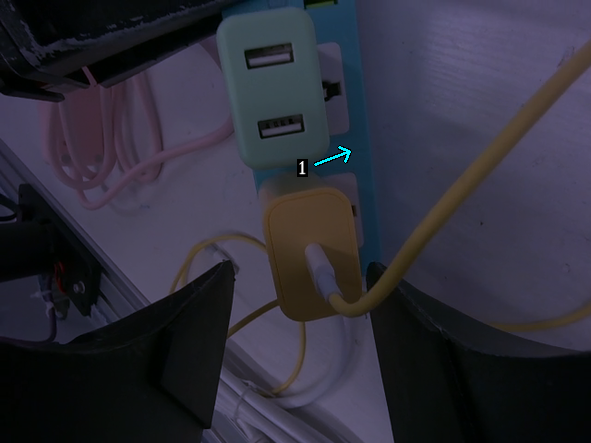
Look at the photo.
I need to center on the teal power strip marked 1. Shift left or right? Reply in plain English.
Right, I think.
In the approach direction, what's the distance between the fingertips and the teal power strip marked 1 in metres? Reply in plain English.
Approx. 0.03 m.
